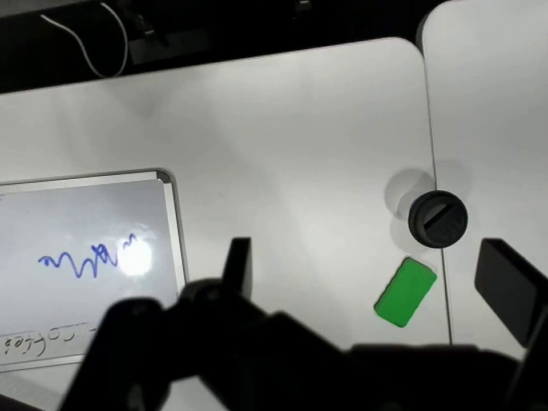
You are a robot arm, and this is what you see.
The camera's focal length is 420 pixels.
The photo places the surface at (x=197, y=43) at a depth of 1.216 metres.
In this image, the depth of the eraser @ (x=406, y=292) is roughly 0.647 metres.
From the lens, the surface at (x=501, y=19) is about 0.603 metres away.
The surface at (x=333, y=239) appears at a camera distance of 0.653 metres.
